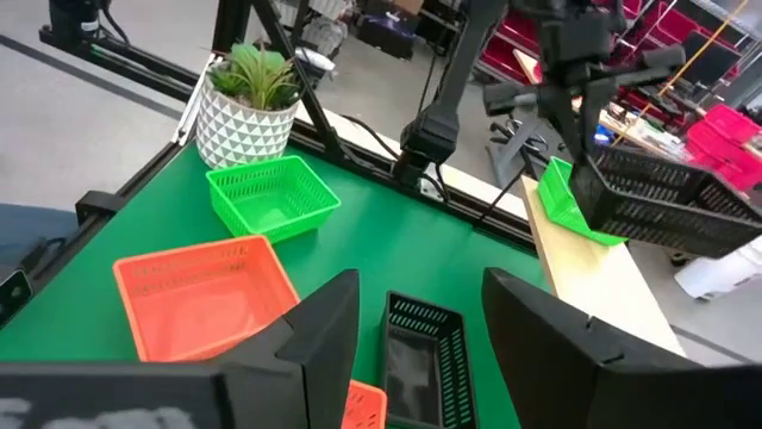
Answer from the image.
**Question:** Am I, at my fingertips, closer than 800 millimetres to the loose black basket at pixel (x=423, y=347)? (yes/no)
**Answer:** yes

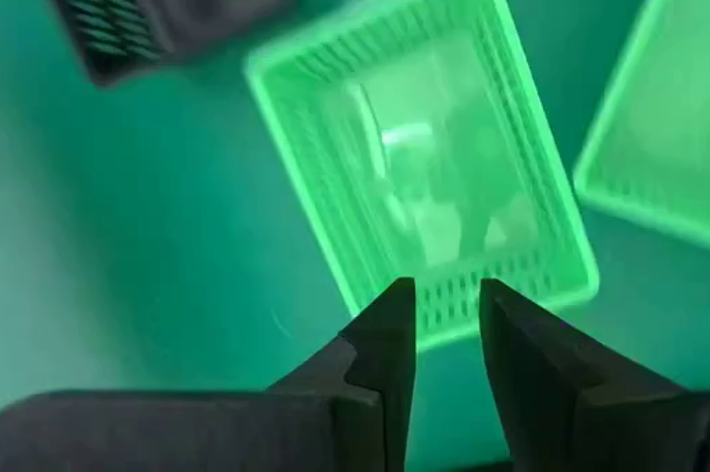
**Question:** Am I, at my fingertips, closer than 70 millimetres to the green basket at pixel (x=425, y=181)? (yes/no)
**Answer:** no

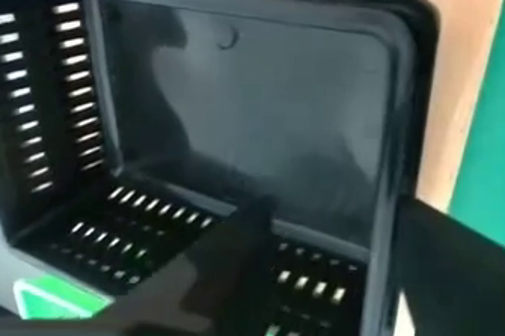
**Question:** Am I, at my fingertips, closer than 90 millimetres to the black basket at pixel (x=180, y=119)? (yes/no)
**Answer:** no

